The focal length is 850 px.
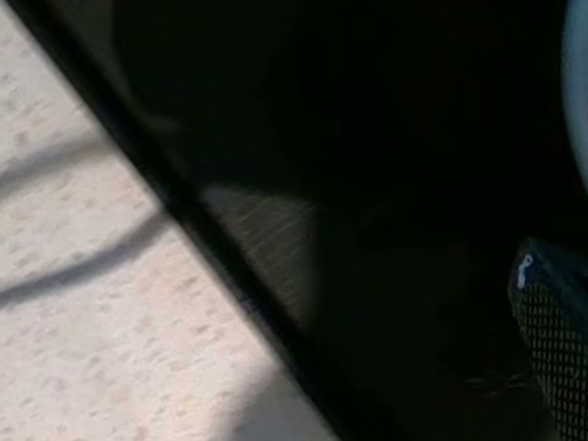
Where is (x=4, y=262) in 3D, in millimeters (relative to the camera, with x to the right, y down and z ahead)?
(-96, 13, 273)

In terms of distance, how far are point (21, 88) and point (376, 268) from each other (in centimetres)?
11.8

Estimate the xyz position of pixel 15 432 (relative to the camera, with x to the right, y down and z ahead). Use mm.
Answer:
(-100, 76, 292)

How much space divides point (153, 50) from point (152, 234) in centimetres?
5.6

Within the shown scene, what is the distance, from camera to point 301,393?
240mm

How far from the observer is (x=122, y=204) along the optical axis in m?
0.258

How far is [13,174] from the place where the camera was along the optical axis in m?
0.263

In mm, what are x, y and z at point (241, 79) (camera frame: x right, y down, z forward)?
(-15, -37, 230)

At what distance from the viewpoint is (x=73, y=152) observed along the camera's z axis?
0.257m

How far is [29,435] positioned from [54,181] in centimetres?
9.6

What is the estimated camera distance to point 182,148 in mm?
238

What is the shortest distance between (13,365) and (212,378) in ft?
0.240

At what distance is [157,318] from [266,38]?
0.093 meters

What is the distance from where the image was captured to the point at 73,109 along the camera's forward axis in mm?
253

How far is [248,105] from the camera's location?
232 millimetres

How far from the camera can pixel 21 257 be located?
27.1 centimetres

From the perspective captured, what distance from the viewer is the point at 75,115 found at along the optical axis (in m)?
0.253

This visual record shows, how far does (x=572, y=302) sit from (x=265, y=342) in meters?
0.133
